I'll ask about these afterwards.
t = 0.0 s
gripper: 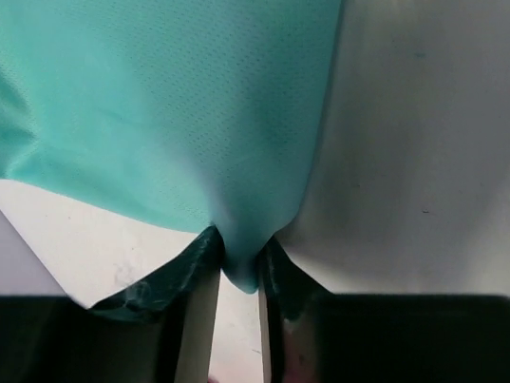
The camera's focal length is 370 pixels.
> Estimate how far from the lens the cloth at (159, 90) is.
11.4 centimeters
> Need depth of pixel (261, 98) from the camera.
9.9 centimeters
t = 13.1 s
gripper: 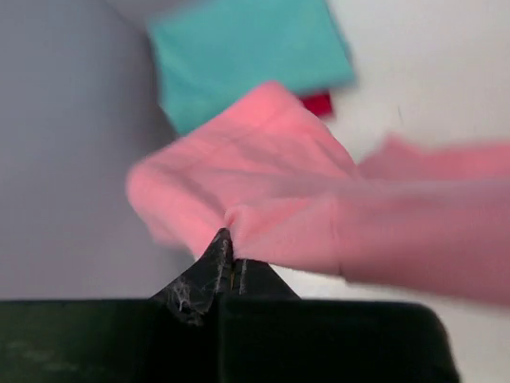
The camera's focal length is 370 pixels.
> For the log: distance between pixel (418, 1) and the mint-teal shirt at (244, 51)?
24.2 centimeters
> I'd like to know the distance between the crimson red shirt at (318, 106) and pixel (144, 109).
26.4 centimeters
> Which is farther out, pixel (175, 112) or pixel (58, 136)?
pixel (175, 112)
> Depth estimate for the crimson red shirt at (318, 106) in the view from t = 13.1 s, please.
52.5 centimeters
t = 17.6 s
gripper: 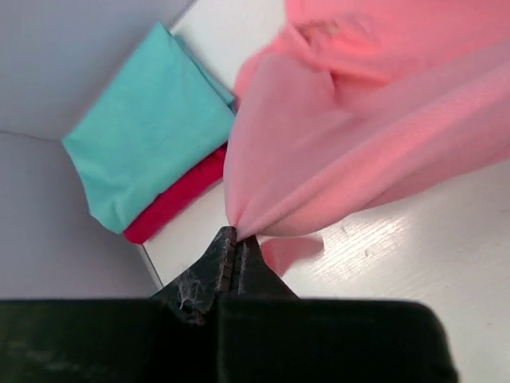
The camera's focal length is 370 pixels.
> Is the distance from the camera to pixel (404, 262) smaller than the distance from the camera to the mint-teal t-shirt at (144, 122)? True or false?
true
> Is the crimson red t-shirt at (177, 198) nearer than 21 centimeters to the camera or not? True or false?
false
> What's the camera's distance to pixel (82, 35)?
49.6 centimeters
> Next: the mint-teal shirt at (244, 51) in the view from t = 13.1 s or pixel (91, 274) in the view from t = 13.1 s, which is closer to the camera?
pixel (91, 274) in the view from t = 13.1 s
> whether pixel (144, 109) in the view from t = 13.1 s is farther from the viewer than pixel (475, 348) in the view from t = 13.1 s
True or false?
true
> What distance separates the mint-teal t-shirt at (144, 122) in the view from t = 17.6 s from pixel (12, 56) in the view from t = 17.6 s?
18.0 centimeters
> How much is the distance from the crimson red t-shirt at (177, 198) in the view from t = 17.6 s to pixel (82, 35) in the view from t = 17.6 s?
25.1 centimeters
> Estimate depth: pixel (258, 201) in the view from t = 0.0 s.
12.0 centimeters
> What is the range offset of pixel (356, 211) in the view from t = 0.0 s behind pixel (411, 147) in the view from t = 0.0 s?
2.2 centimeters
